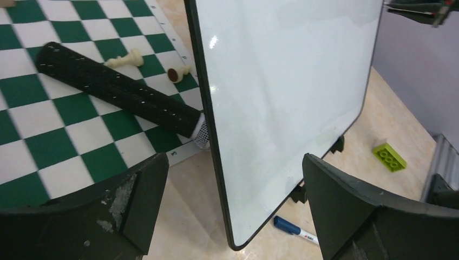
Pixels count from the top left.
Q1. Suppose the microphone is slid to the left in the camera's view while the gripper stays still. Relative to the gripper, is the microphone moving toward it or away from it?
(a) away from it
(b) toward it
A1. (a)

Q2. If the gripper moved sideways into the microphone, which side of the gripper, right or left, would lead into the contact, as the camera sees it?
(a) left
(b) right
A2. (a)

